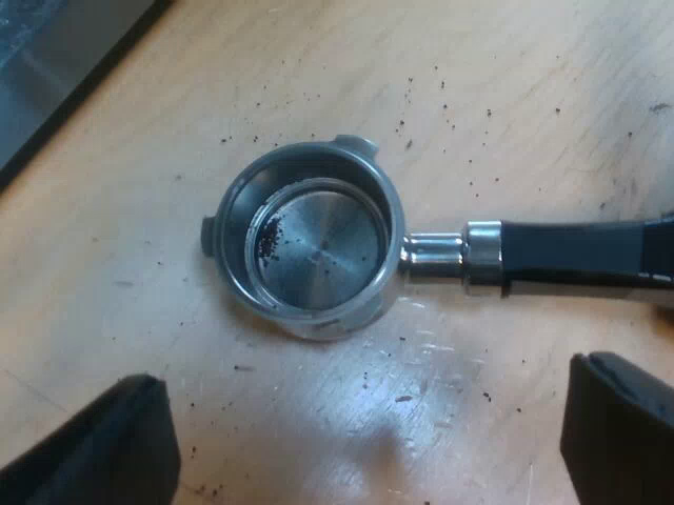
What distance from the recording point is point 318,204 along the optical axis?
22.6 centimetres

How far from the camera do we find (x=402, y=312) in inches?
9.08

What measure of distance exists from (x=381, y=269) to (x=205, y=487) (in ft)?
0.296

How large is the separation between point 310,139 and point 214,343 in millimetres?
86

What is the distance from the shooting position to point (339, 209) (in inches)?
8.88

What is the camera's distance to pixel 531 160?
0.254 m

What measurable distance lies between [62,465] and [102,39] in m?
0.176

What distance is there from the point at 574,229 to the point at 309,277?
8.8 centimetres

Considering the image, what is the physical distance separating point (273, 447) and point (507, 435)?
81 millimetres

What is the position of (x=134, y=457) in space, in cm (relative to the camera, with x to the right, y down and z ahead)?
(-3.3, 3.0, 10.2)

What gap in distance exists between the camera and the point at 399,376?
0.224m

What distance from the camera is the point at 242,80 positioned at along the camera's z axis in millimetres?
249

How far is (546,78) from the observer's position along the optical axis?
265 millimetres

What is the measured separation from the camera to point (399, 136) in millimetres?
250

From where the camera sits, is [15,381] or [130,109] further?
[130,109]

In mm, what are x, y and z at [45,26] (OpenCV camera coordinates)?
(-91, -74, 195)

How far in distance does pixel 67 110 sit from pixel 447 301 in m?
0.155

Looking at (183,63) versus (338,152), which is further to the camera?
(183,63)

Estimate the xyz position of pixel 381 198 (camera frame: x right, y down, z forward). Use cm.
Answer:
(1.2, -2.3, 20.9)

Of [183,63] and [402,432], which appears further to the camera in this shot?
[183,63]

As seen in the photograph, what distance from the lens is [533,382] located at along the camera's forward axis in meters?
0.229
